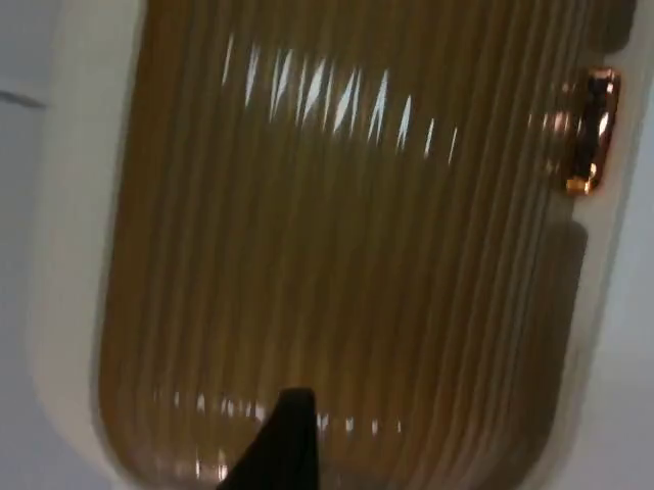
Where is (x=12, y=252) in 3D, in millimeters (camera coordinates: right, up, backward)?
(-236, 3, -469)

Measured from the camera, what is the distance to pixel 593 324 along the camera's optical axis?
353 millimetres

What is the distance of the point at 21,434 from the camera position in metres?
0.511

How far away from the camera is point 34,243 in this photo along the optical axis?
0.482 m

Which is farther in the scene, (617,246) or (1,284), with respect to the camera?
(1,284)

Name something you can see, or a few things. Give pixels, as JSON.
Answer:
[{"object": "handle", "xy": [592, 128]}, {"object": "lid", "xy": [346, 245]}]

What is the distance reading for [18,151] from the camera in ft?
1.491

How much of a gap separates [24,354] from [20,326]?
0.080ft

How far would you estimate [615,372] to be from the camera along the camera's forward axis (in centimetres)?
34.6

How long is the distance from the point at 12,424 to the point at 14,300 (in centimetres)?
10.3

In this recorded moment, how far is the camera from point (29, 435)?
0.517 metres

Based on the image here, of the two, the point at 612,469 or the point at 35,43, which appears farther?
the point at 35,43

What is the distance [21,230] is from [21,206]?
18 millimetres

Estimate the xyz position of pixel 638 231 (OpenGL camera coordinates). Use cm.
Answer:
(16.6, 1.4, -34.3)

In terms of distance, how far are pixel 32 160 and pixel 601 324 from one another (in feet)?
1.316

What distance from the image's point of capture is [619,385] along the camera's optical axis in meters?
0.345

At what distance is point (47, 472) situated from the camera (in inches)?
21.20

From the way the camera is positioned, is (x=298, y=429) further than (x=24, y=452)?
No
